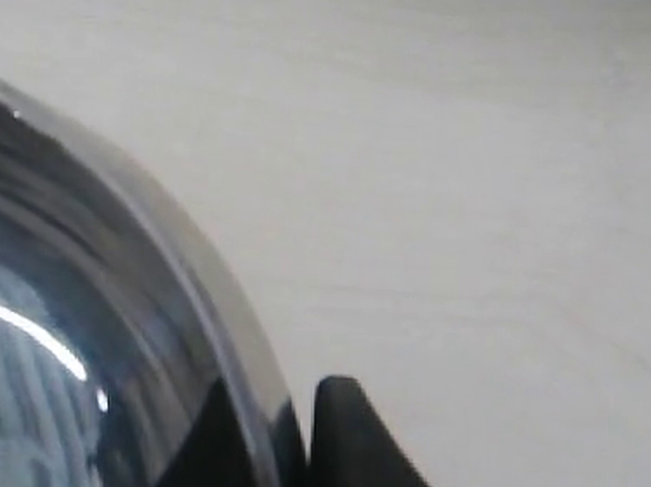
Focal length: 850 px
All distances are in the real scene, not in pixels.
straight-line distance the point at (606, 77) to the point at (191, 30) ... 84 mm
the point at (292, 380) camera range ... 166 mm
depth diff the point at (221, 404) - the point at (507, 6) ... -66 mm
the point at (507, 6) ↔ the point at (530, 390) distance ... 76 mm
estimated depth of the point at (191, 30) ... 179 mm
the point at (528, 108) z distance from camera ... 169 mm
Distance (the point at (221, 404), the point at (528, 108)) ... 94 mm
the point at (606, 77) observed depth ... 169 mm
